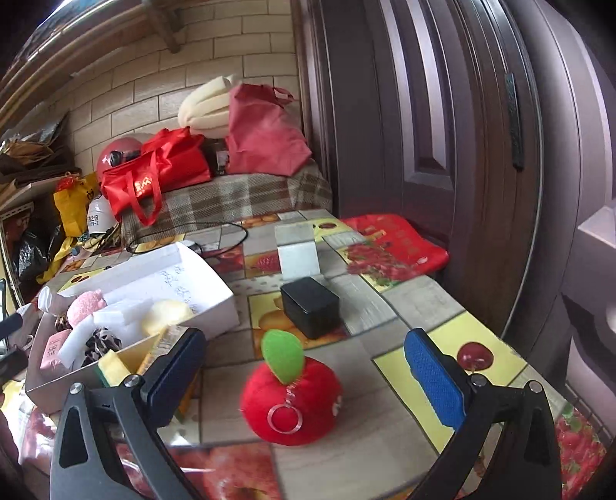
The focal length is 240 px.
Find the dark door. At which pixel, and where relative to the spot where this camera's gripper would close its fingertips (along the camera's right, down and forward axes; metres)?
(423, 115), offset (0.297, -0.404, 0.334)

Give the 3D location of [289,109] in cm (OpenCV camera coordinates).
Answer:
(-6.4, -60.6, 81.0)

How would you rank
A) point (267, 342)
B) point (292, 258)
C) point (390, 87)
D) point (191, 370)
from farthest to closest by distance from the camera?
point (390, 87) > point (292, 258) > point (267, 342) > point (191, 370)

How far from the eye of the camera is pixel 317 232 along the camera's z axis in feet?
1.519

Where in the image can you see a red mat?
(392, 246)

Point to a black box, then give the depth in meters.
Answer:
(310, 305), 0.214 meters

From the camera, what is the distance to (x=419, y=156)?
1.757 feet

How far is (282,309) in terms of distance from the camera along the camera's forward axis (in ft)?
0.876

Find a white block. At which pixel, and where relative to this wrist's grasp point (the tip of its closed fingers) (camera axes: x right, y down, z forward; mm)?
(298, 252), offset (-11, -47, 191)

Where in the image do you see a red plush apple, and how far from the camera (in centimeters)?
(291, 400), 11.4 centimeters

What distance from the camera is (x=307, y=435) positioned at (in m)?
0.107

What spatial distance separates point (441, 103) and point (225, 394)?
0.649 meters

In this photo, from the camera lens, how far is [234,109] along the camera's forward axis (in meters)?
0.555

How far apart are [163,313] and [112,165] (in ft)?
2.408

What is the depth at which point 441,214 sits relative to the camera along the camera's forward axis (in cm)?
50.5

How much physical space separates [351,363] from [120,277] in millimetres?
384

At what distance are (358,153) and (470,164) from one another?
370 millimetres

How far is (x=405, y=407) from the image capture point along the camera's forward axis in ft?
0.447

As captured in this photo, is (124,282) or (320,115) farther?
(320,115)

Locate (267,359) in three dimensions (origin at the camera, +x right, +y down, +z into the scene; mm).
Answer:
(-23, 59, 134)

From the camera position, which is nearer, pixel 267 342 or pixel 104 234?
pixel 267 342

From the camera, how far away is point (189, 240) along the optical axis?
515 millimetres
